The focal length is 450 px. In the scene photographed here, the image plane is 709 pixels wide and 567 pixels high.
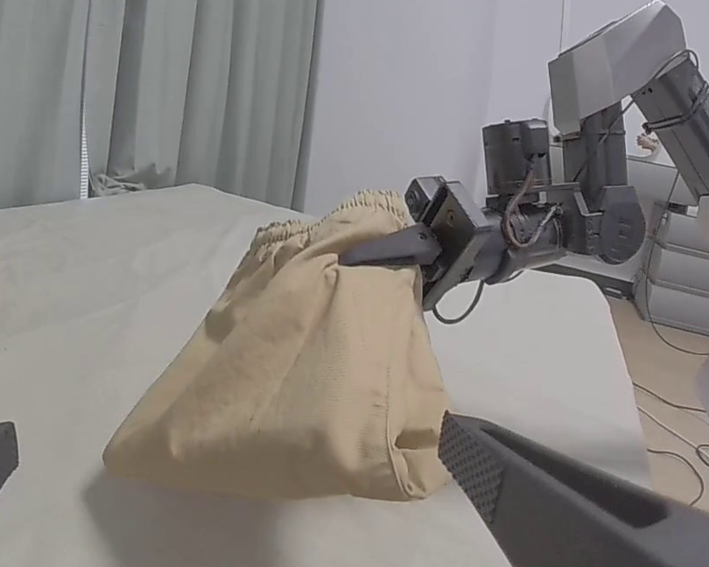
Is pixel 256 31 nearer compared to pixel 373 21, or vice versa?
pixel 256 31

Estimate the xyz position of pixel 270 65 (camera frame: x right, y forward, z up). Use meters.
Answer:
(-0.344, 1.857, 0.972)

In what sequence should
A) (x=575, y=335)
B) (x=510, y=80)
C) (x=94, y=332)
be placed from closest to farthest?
(x=94, y=332) → (x=575, y=335) → (x=510, y=80)

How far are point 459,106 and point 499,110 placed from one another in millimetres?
625

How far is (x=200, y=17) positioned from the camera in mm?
1458

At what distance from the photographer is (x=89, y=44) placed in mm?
1072

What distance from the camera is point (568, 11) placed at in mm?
2348

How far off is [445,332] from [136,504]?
1.912 feet

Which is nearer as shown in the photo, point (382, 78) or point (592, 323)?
point (592, 323)

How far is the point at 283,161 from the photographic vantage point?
217.8 cm

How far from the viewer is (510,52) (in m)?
2.495

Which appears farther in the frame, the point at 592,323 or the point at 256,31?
the point at 256,31

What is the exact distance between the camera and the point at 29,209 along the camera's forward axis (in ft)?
3.311

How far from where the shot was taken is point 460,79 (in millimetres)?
2066

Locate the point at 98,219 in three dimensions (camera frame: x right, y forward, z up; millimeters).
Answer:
(-671, 1064, 158)

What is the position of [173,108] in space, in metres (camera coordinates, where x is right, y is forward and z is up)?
(-0.644, 1.481, 0.636)

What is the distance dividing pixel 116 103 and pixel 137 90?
0.087 meters

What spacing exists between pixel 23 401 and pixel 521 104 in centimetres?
280.5

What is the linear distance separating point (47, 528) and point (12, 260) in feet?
2.070

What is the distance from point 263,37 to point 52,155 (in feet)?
3.659

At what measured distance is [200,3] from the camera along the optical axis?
1.432 m

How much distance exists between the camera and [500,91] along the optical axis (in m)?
2.575

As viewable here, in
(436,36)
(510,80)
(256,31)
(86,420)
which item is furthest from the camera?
(510,80)
